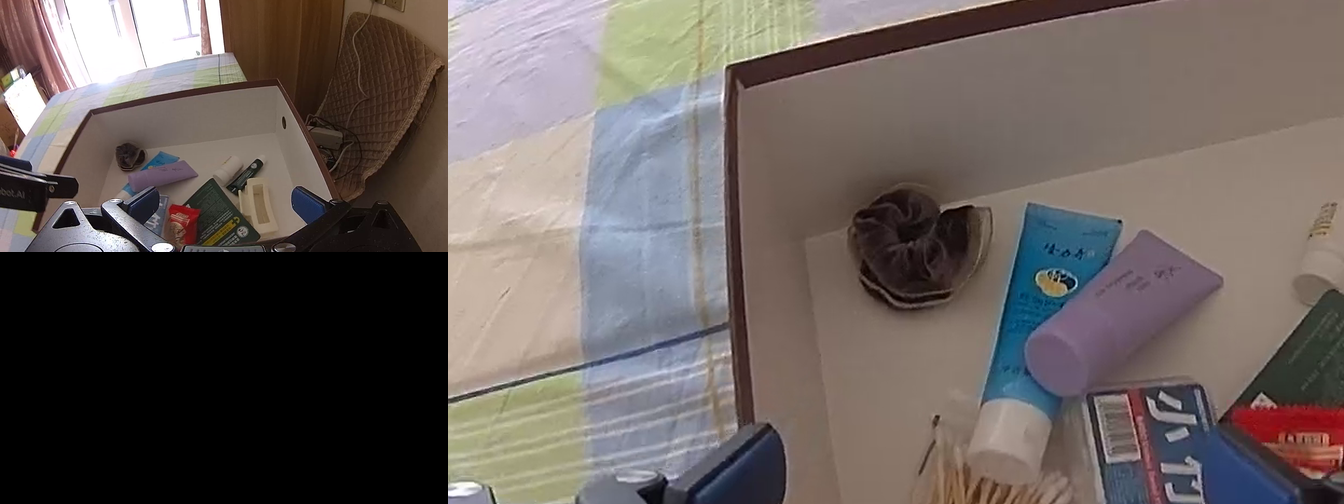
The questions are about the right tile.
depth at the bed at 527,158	0.435 m.
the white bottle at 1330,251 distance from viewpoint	0.340 m.
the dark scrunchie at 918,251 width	0.059 m.
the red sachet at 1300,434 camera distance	0.276 m.
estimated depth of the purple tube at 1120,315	0.308 m.
